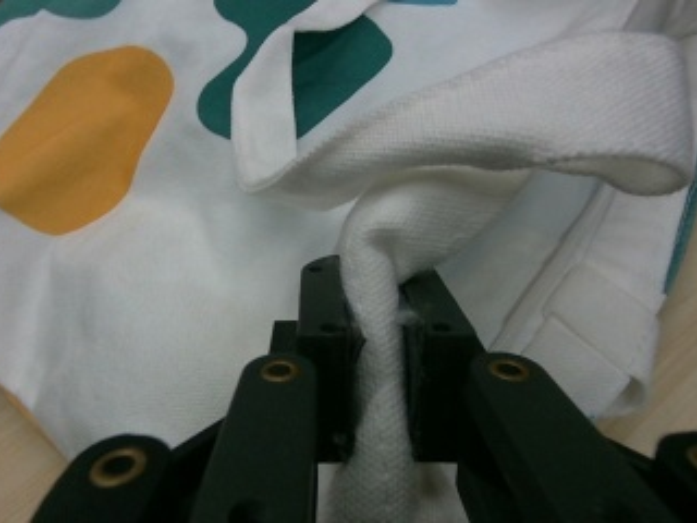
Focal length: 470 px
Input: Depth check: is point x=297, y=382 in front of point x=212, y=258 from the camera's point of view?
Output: yes
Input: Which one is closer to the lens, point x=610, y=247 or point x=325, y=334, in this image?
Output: point x=325, y=334
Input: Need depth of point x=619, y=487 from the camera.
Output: 5.1 cm
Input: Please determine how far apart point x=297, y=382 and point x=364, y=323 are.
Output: 2.5 cm
